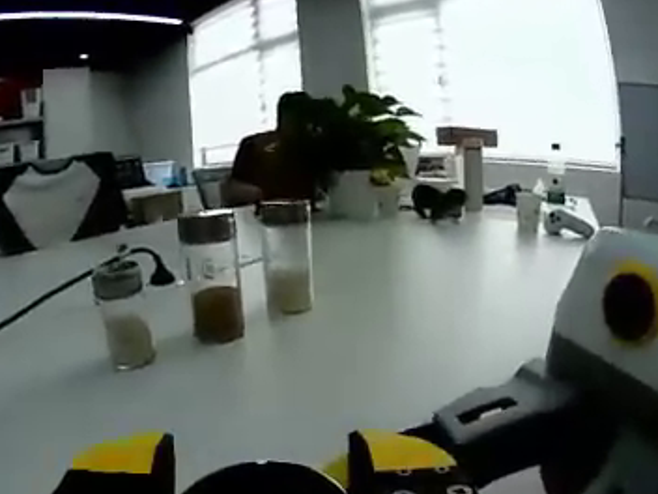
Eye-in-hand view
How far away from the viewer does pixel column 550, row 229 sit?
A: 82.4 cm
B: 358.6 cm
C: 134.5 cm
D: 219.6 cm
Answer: A
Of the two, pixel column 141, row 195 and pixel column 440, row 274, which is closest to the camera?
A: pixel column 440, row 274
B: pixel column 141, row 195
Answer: A
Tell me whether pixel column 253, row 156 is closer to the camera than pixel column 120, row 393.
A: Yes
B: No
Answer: B
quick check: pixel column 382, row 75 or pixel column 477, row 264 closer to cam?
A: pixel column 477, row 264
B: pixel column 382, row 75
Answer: A
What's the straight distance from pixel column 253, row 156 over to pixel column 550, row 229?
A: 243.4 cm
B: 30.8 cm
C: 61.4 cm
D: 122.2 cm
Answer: D
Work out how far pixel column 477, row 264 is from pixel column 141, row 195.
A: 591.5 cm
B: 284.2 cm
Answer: B
